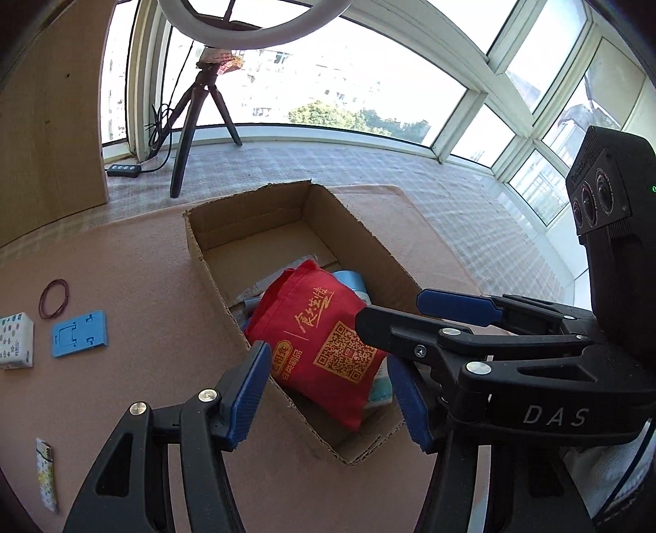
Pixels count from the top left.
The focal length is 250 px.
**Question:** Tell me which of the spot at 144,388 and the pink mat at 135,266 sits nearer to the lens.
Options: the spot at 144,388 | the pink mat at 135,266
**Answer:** the spot at 144,388

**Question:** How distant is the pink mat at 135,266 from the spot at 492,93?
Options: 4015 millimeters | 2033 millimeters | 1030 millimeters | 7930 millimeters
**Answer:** 1030 millimeters

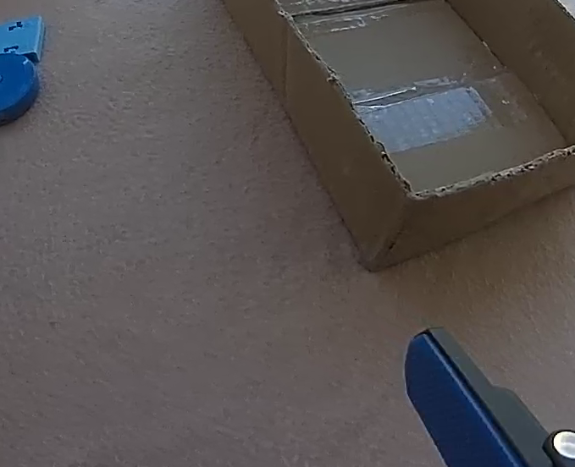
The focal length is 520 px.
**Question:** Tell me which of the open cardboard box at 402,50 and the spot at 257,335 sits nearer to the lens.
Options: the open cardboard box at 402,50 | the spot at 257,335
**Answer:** the spot at 257,335

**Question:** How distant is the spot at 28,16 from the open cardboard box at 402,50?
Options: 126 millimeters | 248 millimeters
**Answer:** 248 millimeters

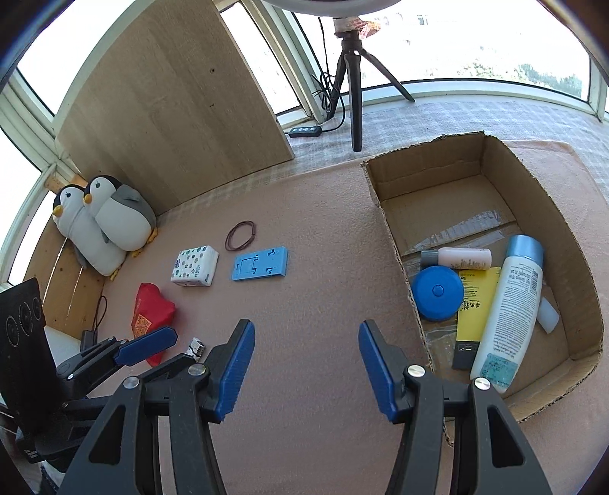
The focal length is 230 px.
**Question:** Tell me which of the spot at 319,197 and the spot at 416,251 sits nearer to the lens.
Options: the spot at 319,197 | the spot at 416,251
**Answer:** the spot at 416,251

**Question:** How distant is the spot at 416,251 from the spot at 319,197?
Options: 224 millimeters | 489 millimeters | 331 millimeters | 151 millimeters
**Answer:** 151 millimeters

